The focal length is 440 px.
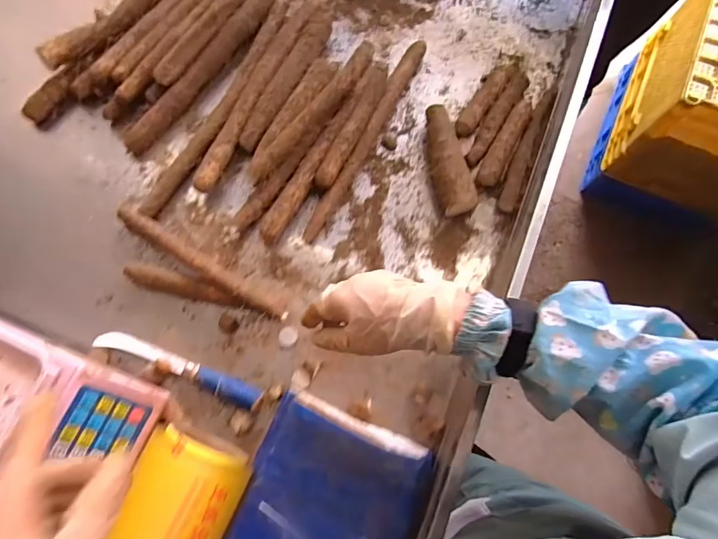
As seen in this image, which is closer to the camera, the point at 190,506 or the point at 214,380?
the point at 190,506

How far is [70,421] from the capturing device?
40.4cm

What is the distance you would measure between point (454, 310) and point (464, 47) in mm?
495

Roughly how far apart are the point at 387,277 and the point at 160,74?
43.4 cm

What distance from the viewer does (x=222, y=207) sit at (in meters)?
0.57

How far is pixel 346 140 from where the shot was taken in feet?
1.86

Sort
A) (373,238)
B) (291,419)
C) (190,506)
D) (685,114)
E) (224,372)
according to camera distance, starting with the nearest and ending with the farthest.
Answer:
(190,506) < (291,419) < (224,372) < (373,238) < (685,114)

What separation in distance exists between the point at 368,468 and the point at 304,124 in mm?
411

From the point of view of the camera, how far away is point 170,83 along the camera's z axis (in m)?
0.58

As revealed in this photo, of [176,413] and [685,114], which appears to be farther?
[685,114]

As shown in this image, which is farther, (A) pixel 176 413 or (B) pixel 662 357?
(A) pixel 176 413

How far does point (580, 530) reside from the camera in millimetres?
349

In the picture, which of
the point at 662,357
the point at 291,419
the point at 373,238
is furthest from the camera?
the point at 373,238

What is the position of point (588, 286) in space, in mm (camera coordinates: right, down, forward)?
(171, 14, 334)

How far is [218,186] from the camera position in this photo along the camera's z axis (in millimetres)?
569

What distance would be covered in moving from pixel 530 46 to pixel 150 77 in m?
0.55

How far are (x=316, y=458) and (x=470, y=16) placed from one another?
66.5 centimetres

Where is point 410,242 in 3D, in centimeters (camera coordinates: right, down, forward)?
(6.4, -3.3, 55.6)

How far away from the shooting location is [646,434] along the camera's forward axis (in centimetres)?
29.5

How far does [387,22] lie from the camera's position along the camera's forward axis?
26.82 inches

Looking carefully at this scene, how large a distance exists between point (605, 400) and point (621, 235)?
1.54 m

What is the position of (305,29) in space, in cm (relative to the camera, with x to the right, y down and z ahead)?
(-7.7, -34.1, 63.4)

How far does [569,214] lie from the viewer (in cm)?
155.6
